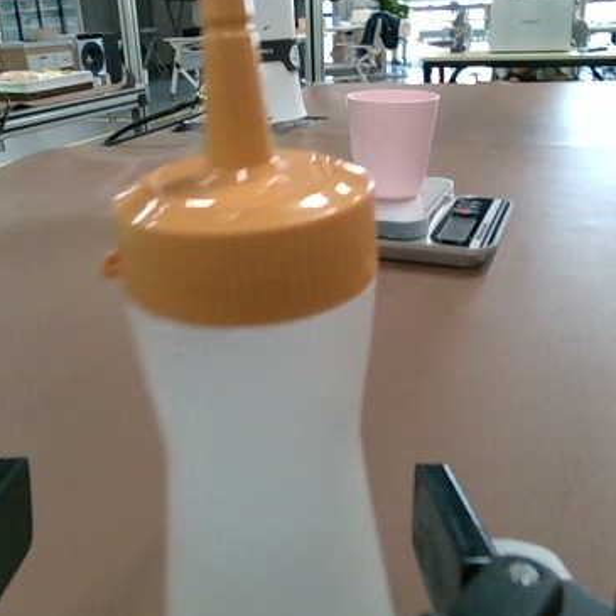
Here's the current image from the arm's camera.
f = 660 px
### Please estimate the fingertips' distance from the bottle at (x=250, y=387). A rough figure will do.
about 6 centimetres

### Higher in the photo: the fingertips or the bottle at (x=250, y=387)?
the bottle at (x=250, y=387)

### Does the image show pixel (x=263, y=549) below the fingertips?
yes

